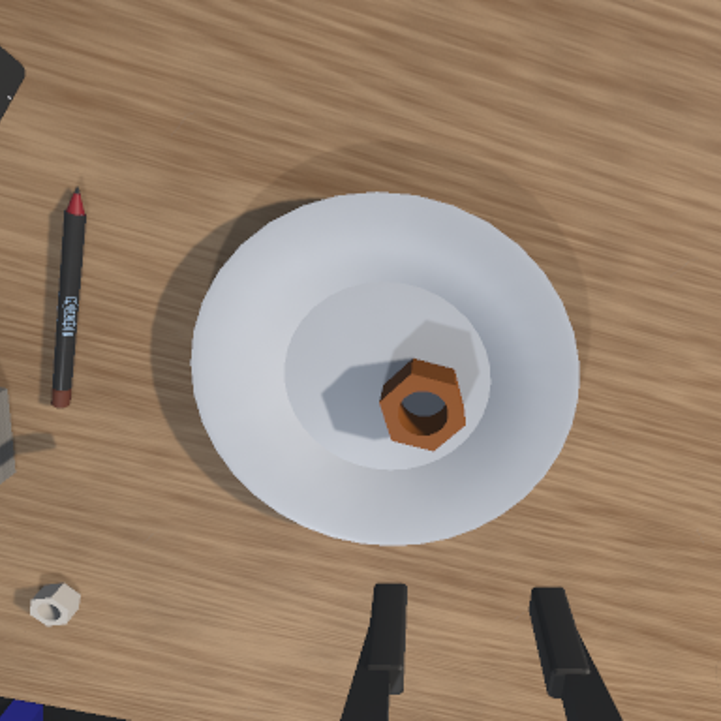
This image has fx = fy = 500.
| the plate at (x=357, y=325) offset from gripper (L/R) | 4 centimetres left |
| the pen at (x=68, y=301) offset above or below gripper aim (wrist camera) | 3 centimetres up |
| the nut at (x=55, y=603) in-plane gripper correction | 20 centimetres left, 13 centimetres down |
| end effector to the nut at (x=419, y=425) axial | 11 centimetres |
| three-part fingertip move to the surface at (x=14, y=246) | 18 centimetres left, 5 centimetres up, 12 centimetres forward |
